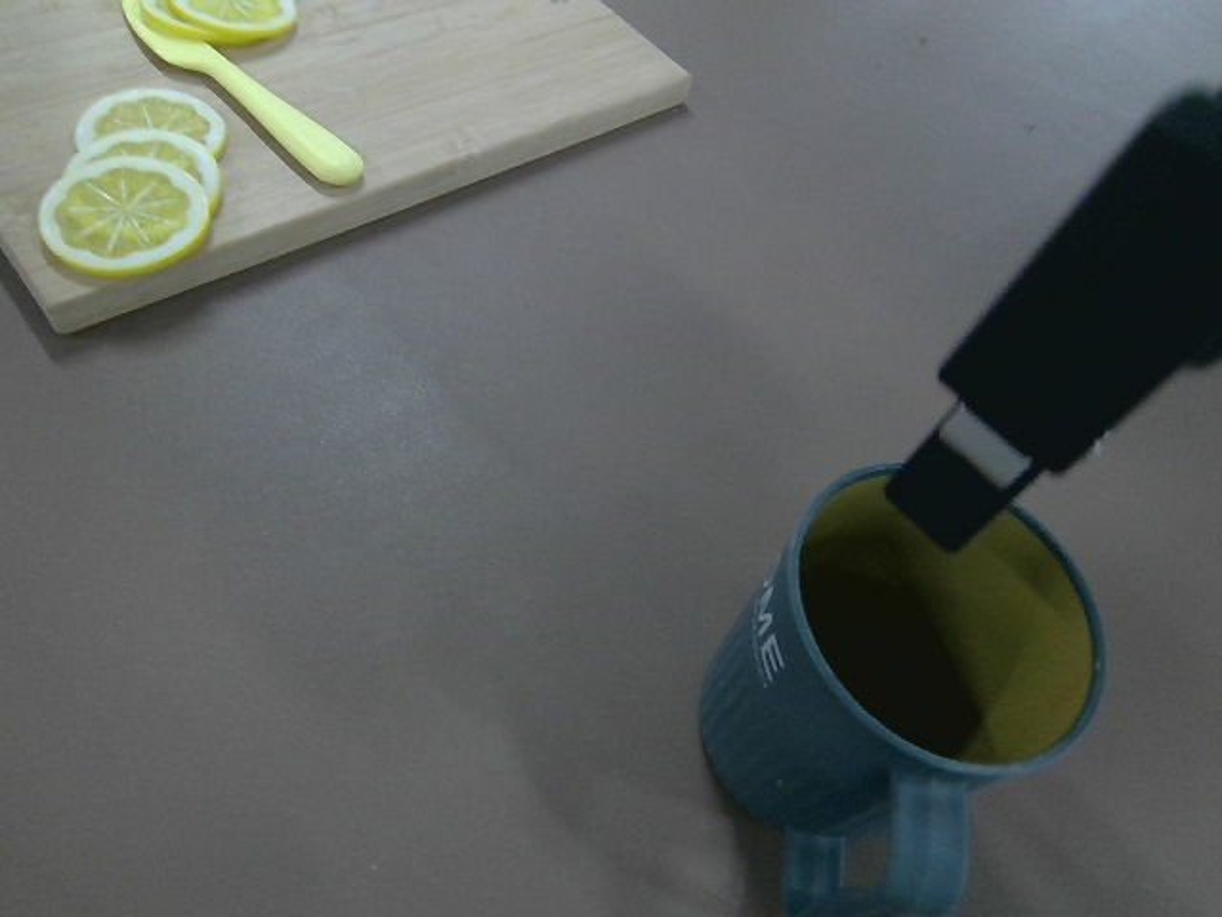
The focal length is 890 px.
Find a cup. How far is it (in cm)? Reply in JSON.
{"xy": [816, 740], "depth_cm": 23.1}
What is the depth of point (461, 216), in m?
0.417
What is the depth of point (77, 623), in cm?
28.2
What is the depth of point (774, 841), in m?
0.282
